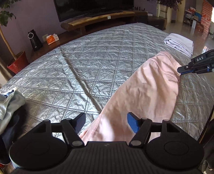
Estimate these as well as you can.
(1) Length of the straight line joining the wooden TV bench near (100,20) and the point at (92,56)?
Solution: 80.9 centimeters
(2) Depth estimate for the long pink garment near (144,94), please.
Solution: 21.3 centimeters
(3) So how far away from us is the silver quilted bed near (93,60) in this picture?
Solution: 34.6 centimeters
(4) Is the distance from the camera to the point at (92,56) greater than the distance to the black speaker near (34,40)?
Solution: no
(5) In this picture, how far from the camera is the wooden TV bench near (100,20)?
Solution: 87.9 centimeters
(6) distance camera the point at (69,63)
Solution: 35.2 centimeters
